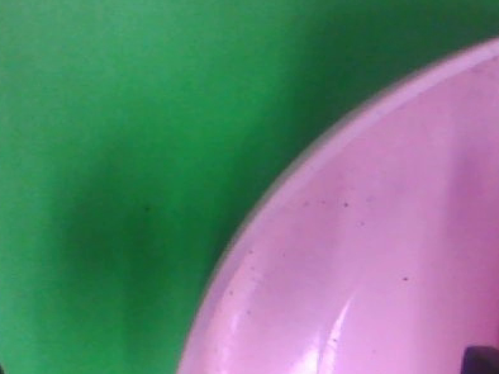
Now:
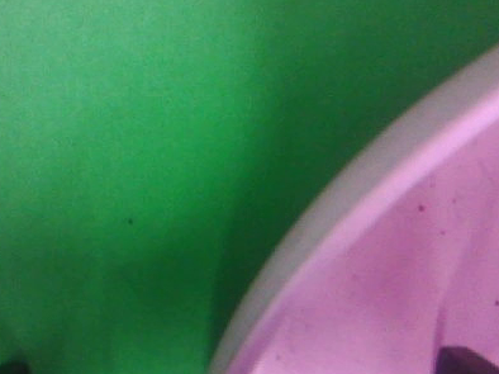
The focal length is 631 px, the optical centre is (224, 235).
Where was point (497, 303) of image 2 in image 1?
[401, 278]
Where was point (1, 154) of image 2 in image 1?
[66, 156]
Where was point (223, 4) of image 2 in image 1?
[212, 66]
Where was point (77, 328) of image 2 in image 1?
[106, 284]
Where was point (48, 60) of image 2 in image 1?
[101, 96]
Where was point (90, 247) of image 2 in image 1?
[118, 224]
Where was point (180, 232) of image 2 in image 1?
[180, 216]
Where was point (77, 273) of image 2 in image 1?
[109, 242]
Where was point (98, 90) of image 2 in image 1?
[131, 117]
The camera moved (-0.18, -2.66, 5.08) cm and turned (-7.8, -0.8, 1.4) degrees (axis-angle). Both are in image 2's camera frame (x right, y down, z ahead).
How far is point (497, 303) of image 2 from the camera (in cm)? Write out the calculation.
Match in image 1: (401, 278)
Lens distortion: small
Without the rotation = (401, 278) rotated by (7.8, 0.8, -1.4) degrees = (411, 188)
Parallax in y = 188 - 303 = -115 px
Pixels from centre = 188 - 235 = -47 px
Depth = (focal length * move down - pixels from centre * move ahead) / parallax = (631 * (-2.66) - (-47) * 5.08) / (-115) = (-1678.46 - (-238.76)) / (-115) = -1439.7 / (-115) = 12.5 cm
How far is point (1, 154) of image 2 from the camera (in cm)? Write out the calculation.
Match in image 1: (66, 156)
Lens distortion: small
Without the rotation = (66, 156) rotated by (7.8, 0.8, -1.4) degrees = (68, 71)
Parallax in y = 71 - 154 = -83 px
Pixels from centre = 71 - 235 = -164 px
Depth = (focal length * move down - pixels from centre * move ahead) / parallax = (631 * (-2.66) - (-164) * 5.08) / (-83) = (-1678.46 - (-833.12)) / (-83) = -845.34 / (-83) = 10.2 cm
